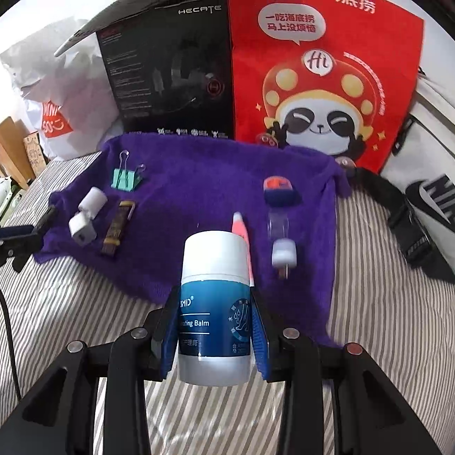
Q1. How far does the balm tube seen at (215, 300) lie from the point of view of this shot?
[A] 3.6 inches
[B] 6.1 inches
A1. [A]

Q2. Set the gripper width for the balm tube seen at (215, 300): how wide is it?
[A] 0.8 inches
[B] 1.3 inches
A2. [B]

